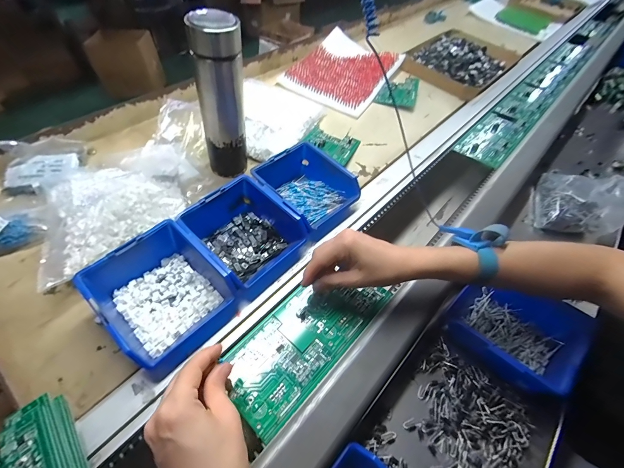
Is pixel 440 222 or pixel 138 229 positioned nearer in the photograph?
pixel 138 229

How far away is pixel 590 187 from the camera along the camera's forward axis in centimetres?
54.4

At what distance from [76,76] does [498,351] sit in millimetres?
2798

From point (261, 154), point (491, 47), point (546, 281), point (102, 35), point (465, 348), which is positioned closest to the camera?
point (546, 281)

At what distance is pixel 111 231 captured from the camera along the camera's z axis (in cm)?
38.9

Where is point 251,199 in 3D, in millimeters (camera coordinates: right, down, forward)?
(-89, -51, 434)

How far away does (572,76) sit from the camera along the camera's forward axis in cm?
84.5

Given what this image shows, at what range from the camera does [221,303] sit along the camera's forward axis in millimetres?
353

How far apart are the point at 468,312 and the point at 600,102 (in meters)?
0.880

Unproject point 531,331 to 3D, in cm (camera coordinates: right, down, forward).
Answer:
(28.2, 12.6, 38.8)

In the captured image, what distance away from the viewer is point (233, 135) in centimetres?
44.4

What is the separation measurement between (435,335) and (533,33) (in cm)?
114.2

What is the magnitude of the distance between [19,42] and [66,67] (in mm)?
241

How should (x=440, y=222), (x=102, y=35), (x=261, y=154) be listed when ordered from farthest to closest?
(x=102, y=35), (x=440, y=222), (x=261, y=154)

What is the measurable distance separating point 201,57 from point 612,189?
26.33 inches

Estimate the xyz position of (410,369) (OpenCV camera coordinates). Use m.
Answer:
(0.122, 0.170, 0.374)

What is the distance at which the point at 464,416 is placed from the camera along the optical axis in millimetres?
343

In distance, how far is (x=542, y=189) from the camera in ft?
1.872

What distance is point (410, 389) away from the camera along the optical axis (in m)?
0.360

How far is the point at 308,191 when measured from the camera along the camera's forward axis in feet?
1.583

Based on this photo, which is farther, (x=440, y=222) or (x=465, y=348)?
(x=440, y=222)

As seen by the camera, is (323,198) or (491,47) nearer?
(323,198)

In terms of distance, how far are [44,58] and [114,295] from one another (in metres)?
2.539
